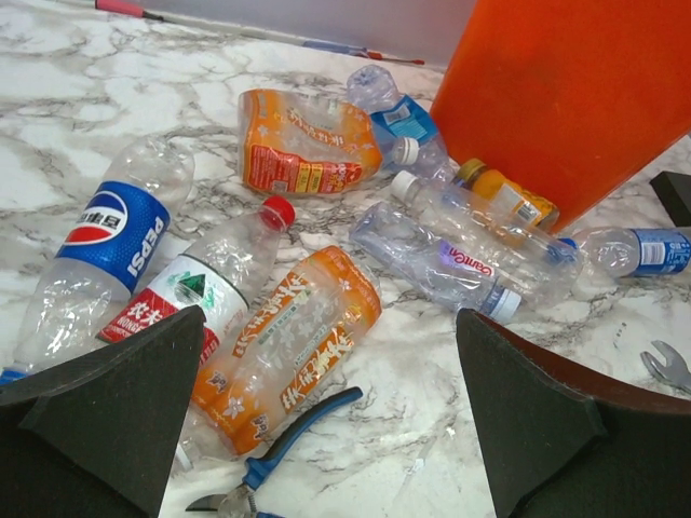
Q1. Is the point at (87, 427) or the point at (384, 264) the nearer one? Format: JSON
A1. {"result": "point at (87, 427)"}

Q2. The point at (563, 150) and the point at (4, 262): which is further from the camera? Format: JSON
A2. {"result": "point at (563, 150)"}

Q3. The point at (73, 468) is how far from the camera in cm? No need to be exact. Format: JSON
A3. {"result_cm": 8}

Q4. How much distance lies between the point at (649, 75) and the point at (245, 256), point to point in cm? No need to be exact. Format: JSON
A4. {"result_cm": 38}

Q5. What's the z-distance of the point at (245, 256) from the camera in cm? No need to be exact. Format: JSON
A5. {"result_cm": 34}

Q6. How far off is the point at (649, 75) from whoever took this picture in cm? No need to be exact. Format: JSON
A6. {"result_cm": 36}

